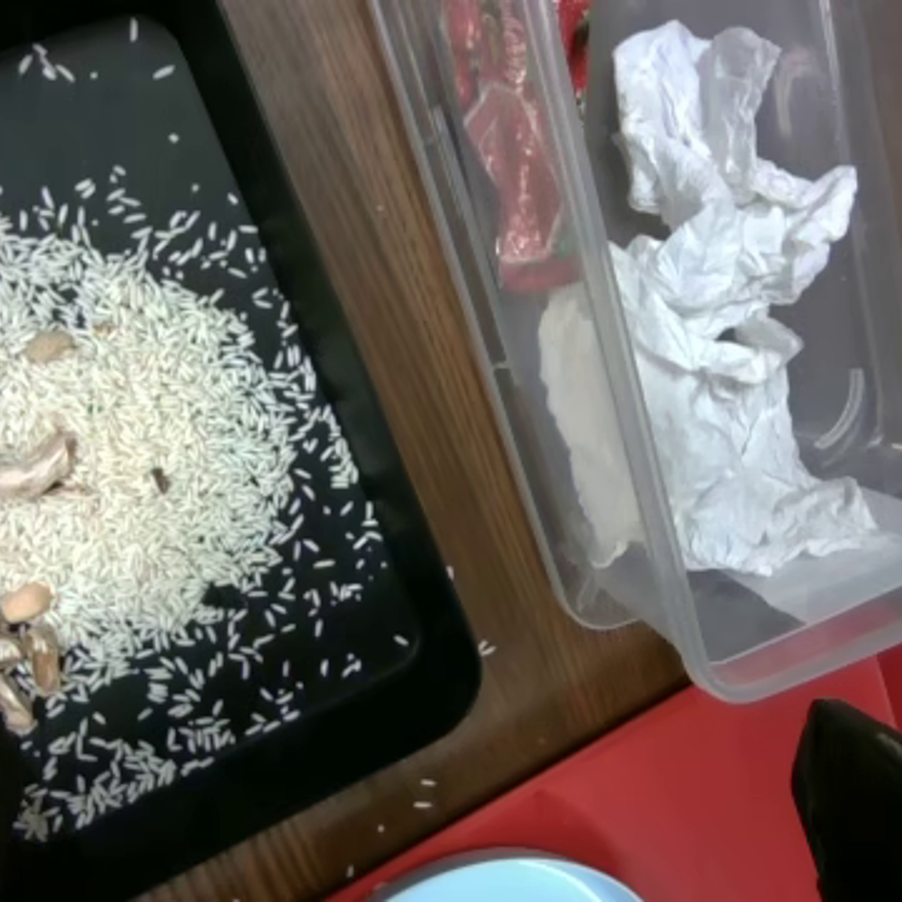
[request] How far does the hand have to reach forward to get level with the red wrapper at (507, 126) in inches? Return JSON.
[reply] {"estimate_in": 9.3}
[request] Verify: TCP axis passes within 2 inches of the red wrapper at (507, 126). Return JSON.
[reply] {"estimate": false}
